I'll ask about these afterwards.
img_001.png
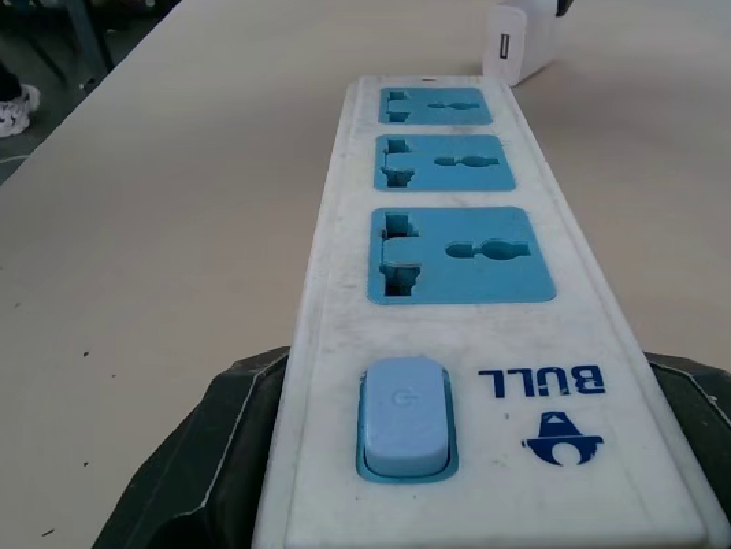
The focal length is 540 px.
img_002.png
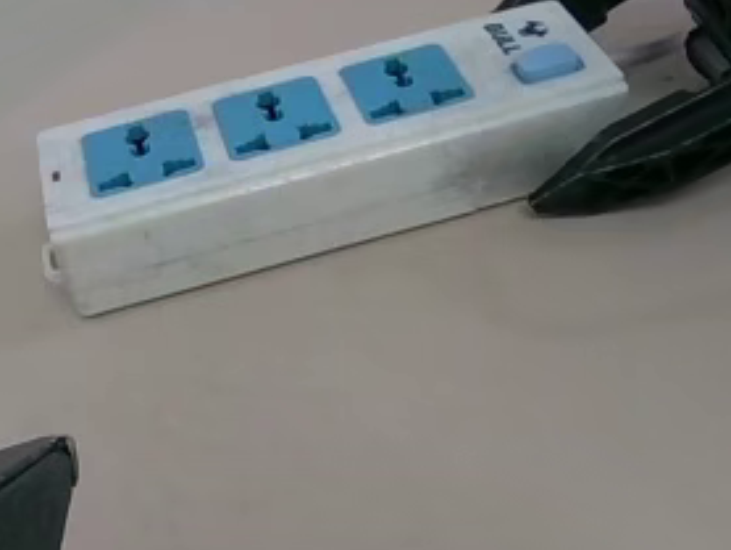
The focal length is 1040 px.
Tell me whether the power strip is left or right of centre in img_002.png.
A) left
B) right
A)
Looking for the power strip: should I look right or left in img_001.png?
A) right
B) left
A)
